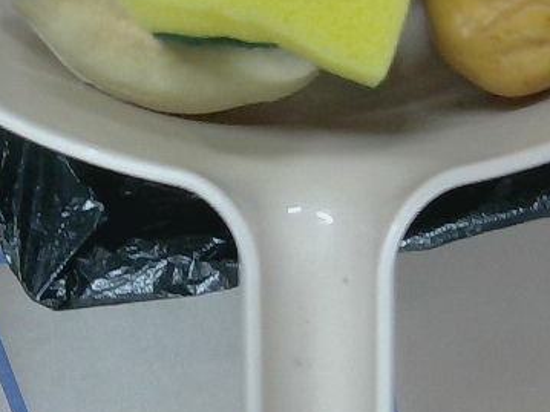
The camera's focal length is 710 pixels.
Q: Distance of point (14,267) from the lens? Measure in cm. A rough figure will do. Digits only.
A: 30
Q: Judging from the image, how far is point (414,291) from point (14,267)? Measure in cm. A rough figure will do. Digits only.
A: 25
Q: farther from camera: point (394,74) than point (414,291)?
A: no
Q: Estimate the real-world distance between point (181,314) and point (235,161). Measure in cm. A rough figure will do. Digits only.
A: 30
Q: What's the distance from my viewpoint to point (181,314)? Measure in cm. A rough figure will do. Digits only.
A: 43
